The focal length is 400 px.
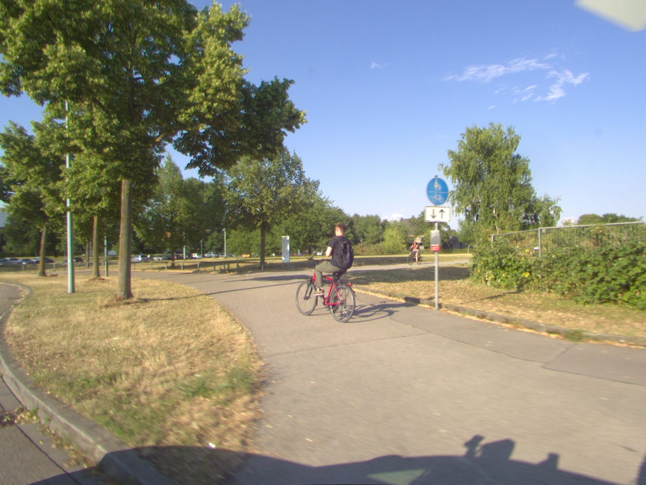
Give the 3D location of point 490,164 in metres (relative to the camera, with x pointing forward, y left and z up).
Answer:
(33.51, -14.46, 6.49)

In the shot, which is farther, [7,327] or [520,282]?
[520,282]

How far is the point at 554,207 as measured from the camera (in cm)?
3197

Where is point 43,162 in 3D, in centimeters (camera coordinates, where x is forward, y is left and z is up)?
(1856, 1244, 342)

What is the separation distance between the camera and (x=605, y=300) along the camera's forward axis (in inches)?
354

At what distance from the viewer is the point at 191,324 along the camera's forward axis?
8082mm

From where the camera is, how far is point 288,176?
27.1 m

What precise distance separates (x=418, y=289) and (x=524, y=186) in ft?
85.3

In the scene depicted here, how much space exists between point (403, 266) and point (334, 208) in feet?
101

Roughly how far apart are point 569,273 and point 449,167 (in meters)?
24.1

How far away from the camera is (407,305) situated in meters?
9.33

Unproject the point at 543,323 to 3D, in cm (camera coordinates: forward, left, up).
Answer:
(697, -402, -142)

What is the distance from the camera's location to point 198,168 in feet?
42.9

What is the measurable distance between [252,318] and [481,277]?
9631 millimetres

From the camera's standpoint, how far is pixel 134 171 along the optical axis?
987 centimetres

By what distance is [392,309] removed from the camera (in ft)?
29.2

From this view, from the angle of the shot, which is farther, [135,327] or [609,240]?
[609,240]

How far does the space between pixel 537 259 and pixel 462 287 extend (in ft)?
9.97

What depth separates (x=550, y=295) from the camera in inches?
433

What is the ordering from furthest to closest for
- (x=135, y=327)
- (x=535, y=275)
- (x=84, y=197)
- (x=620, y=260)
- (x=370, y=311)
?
(x=84, y=197)
(x=535, y=275)
(x=620, y=260)
(x=370, y=311)
(x=135, y=327)

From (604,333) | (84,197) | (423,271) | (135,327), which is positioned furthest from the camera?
(423,271)

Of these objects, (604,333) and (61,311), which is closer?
(604,333)

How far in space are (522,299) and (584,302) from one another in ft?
5.03
